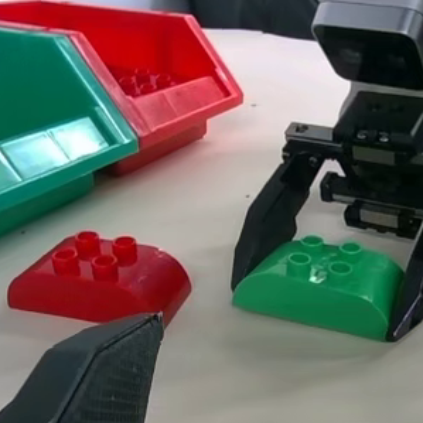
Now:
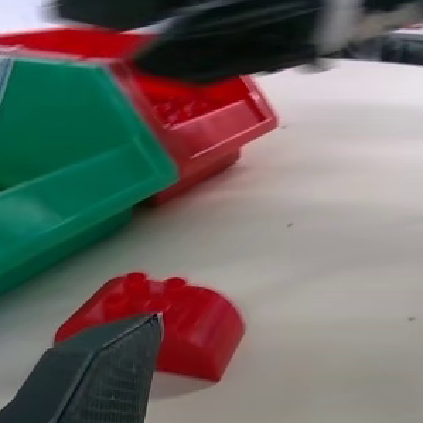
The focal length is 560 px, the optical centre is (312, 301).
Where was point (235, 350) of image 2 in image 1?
[179, 306]
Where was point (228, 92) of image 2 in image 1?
[194, 67]
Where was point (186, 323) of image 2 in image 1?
[132, 279]
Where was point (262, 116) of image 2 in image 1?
[227, 92]
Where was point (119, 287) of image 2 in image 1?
[70, 245]
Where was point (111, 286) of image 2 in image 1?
[63, 244]
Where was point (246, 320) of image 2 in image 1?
[193, 281]
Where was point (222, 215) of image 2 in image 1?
[183, 186]
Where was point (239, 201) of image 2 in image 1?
[201, 173]
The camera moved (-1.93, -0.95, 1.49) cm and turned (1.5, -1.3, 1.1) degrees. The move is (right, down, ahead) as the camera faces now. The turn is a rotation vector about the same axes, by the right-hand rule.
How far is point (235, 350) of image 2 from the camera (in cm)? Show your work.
Same point in image 1: (179, 306)
Lens distortion: small
Without the rotation = (179, 306) rotated by (-1.5, 1.3, -1.1) degrees = (193, 323)
Parallax in x = 193 - 235 = -42 px
Pixels from centre = 193 - 312 = -119 px
Depth = (focal length × move right - pixels from centre × move ahead) / parallax = (560 × (-1.93) - (-119) × 1.49) / (-42) = (-1080.8 - (-177.31)) / (-42) = -903.49 / (-42) = 21.5 cm
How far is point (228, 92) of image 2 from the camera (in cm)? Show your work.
Same point in image 1: (194, 67)
Lens distortion: small
Without the rotation = (194, 67) rotated by (-1.5, 1.3, -1.1) degrees = (204, 87)
Parallax in x = 204 - 228 = -24 px
Pixels from centre = 204 - 312 = -108 px
Depth = (focal length × move right - pixels from centre × move ahead) / parallax = (560 × (-1.93) - (-108) × 1.49) / (-24) = (-1080.8 - (-160.92)) / (-24) = -919.88 / (-24) = 38.3 cm
